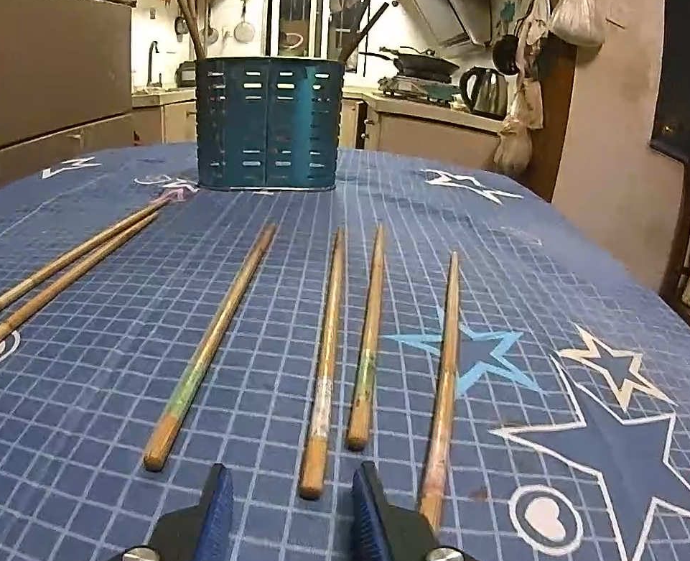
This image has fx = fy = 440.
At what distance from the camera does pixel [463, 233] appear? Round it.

38cm

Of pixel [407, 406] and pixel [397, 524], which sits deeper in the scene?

pixel [407, 406]

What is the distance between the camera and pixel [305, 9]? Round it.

305cm

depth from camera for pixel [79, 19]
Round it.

79cm

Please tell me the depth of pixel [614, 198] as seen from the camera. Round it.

133cm

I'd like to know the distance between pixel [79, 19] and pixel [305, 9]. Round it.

274cm

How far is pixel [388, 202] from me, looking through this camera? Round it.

44cm

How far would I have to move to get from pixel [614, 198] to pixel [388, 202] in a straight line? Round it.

129cm

